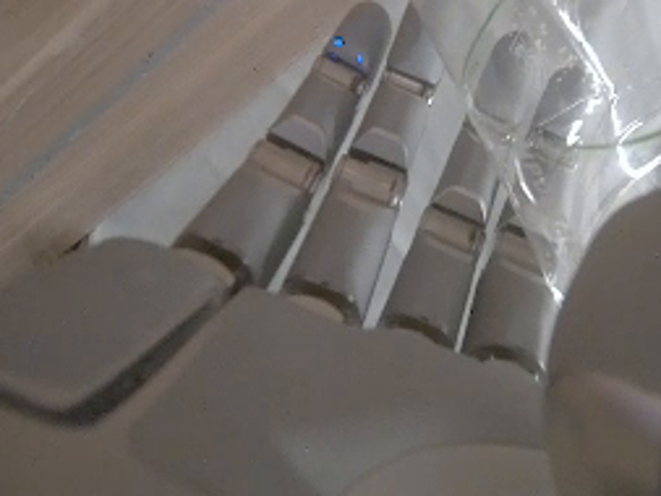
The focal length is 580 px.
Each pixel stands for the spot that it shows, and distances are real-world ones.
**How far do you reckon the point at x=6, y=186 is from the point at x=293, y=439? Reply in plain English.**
My estimate is 0.372 m.

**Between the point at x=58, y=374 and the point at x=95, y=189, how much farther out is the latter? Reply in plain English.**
Roughly 0.466 m farther from the camera.

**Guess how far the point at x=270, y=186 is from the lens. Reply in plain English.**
0.112 m.

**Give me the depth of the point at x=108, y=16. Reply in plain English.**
Close to 0.267 m.

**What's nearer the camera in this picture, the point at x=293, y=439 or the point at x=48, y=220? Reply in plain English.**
The point at x=293, y=439.

